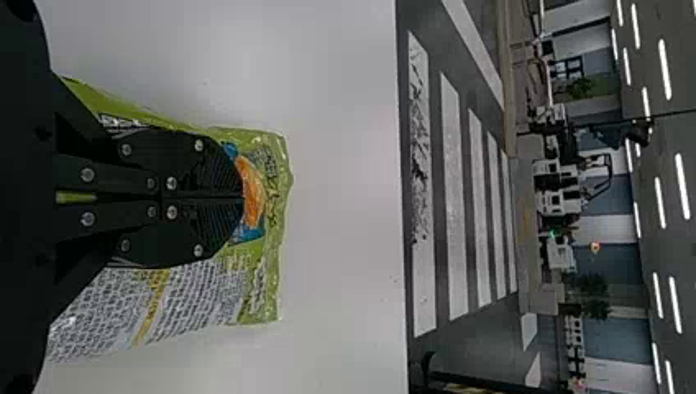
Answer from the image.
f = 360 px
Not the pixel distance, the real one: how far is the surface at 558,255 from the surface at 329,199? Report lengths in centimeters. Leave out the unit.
885.7
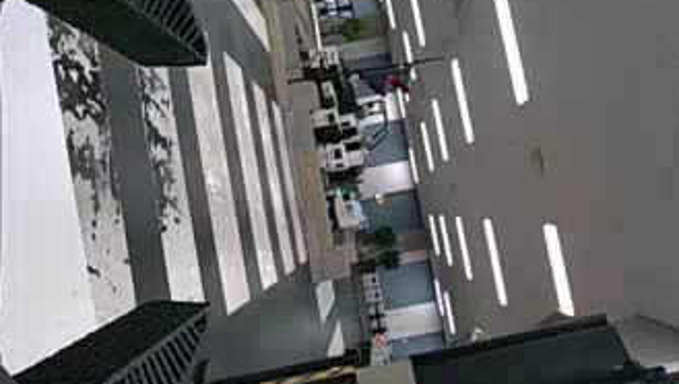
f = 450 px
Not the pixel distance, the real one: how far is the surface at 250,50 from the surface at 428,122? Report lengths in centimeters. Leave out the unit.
540.4
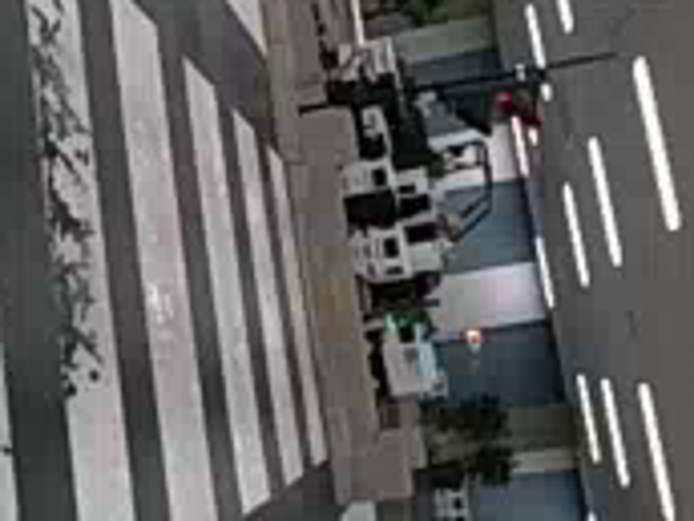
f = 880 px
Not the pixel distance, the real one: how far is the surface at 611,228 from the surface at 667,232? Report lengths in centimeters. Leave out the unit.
190.8
